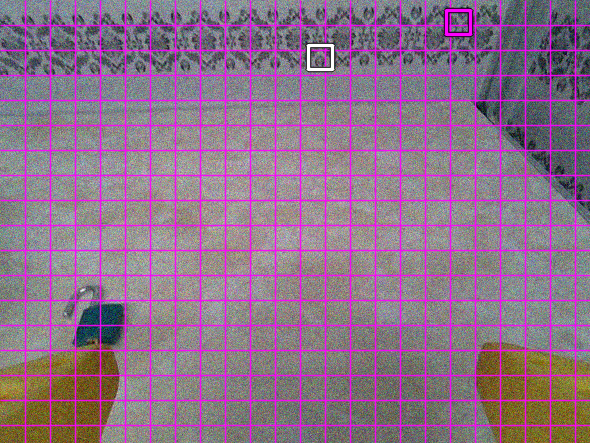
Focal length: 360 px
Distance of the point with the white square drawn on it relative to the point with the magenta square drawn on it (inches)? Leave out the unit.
7.1
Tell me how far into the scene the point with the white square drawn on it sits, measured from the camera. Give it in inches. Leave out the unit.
18.9
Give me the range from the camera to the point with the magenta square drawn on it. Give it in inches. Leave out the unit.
18.1
